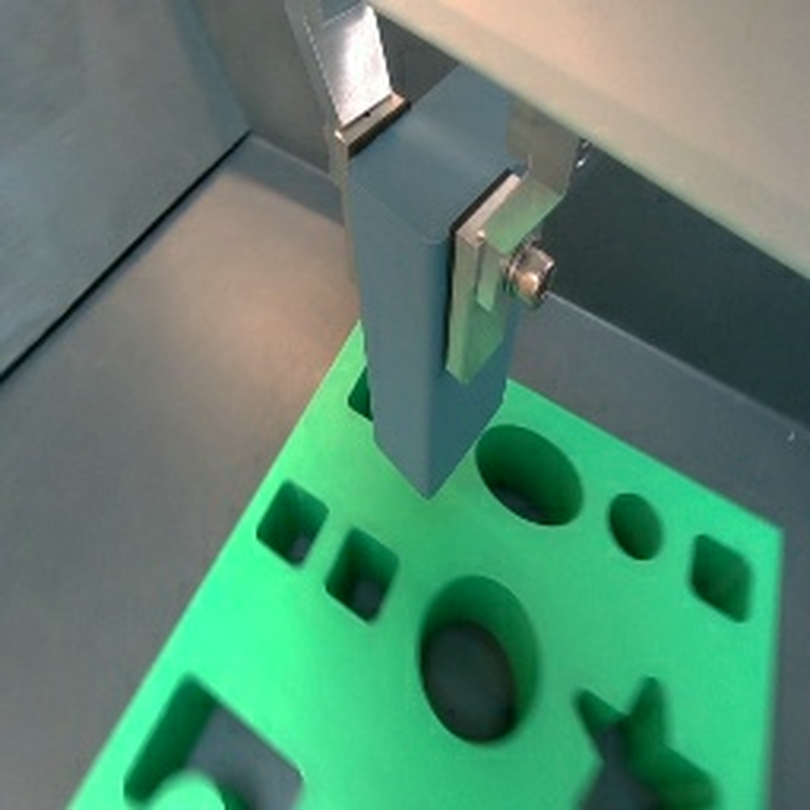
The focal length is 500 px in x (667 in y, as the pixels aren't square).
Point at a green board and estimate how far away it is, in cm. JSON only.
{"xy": [577, 590], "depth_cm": 22.1}
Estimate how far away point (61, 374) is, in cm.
32.9
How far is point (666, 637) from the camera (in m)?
0.213
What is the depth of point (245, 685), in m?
0.202
